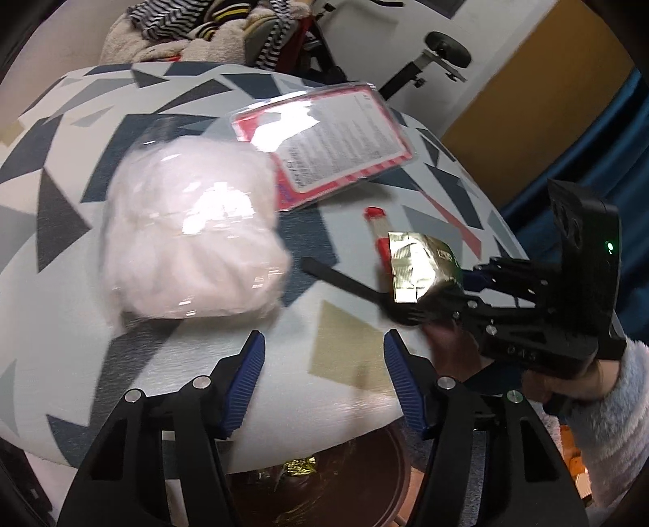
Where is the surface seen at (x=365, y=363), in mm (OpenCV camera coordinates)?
(28, 61, 155)

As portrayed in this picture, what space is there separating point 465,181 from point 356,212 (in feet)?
1.232

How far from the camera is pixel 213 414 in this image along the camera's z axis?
6.3cm

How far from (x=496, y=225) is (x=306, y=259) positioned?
16.79 inches

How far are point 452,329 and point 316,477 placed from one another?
466 mm

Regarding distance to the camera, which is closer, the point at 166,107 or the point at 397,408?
the point at 397,408

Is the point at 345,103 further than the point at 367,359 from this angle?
Yes

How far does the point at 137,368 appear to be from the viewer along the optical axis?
0.319 ft

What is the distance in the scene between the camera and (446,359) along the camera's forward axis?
0.186 meters

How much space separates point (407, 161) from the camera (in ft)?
0.749

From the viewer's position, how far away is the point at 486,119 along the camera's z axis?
49.4 cm

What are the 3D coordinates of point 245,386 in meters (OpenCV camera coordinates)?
(-0.031, 0.046, 0.088)

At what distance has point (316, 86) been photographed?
411mm

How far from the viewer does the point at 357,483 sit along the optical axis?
1.088ft

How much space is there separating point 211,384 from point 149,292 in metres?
0.048

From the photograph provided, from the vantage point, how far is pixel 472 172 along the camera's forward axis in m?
0.619

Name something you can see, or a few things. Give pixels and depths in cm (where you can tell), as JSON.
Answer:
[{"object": "brown bin", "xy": [345, 490]}, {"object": "red-edged flat package", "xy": [336, 142], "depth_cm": 20.6}, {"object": "black stand", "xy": [438, 56]}, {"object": "black stick", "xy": [340, 279], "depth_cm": 17.9}]

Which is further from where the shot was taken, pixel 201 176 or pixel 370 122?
pixel 370 122
